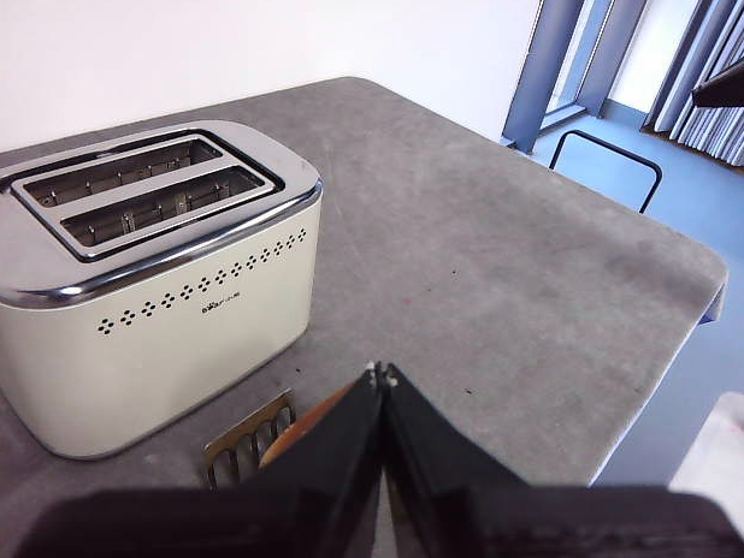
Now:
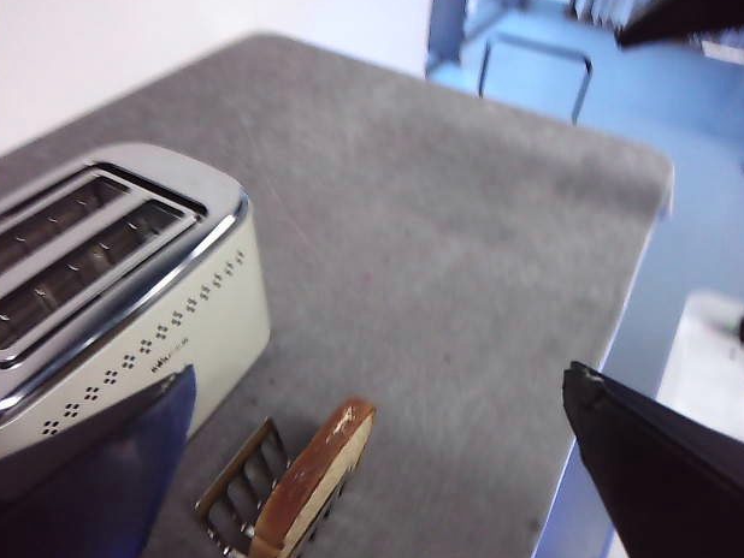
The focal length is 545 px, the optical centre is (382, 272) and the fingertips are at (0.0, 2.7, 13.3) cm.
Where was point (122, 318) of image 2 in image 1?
[192, 249]
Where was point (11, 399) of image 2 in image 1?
[81, 287]
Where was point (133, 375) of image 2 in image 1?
[185, 307]
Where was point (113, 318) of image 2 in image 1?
[184, 247]
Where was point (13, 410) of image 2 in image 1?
[79, 298]
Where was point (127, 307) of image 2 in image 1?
[197, 242]
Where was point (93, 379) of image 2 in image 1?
[153, 296]
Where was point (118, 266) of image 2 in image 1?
[196, 209]
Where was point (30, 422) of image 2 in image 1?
[90, 314]
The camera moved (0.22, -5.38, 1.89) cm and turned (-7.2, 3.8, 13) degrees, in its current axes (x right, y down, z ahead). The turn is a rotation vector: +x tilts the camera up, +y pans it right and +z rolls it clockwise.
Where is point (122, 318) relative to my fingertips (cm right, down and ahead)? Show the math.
Same point in image 1: (192, 249)
Lens distortion: small
Corrected for the turn = (192, 249) rotated by (7.2, -3.8, -13) degrees = (141, 228)
Disparity in y = 228 − 318 = -90 px
Pixels from centre = 228 − 272 = -44 px
Depth = (focal length × move down − pixels from centre × move ahead) ÷ disparity = (545 × (-5.38) − (-44) × 1.89) ÷ (-90) = (-2932.1 − (-83.16)) ÷ (-90) = -2848.94 ÷ (-90) = 31.7 cm
Right of the camera = (x − centre x) × depth ÷ focal length = (122 − 382) × 31.7 ÷ 545 = -15.1 cm
Down from the camera = (y − centre y) × depth ÷ focal length = (318 − 272) × 31.7 ÷ 545 = 2.7 cm
Offset = (right, down, depth) − fingertips = (-15.1, 2.7, 31.7) − (0.0, 2.7, 13.3) = (-15.1, 0.0, 18.4) cm
Would closing now pinch that exact spot? no
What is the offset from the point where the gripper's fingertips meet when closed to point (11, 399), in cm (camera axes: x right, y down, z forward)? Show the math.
Same point in image 1: (81, 287)
Lens distortion: small
Corrected for the turn = (81, 287) rotated by (7.2, -3.8, -13) degrees = (37, 292)
Disparity in y = 292 − 399 = -107 px
Pixels from centre = 292 − 272 = 20 px
Depth = (focal length × move down − pixels from centre × move ahead) ÷ disparity = (545 × (-5.38) − 20 × 1.89) ÷ (-107) = (-2932.1 − 37.8) ÷ (-107) = -2969.9 ÷ (-107) = 27.8 cm
Right of the camera = (x − centre x) × depth ÷ focal length = (11 − 382) × 27.8 ÷ 545 = -18.9 cm
Down from the camera = (y − centre y) × depth ÷ focal length = (399 − 272) × 27.8 ÷ 545 = 6.5 cm
Offset = (right, down, depth) − fingertips = (-18.9, 6.5, 27.8) − (0.0, 2.7, 13.3) = (-18.9, 3.8, 14.5) cm
Would closing now pinch that exact spot? no
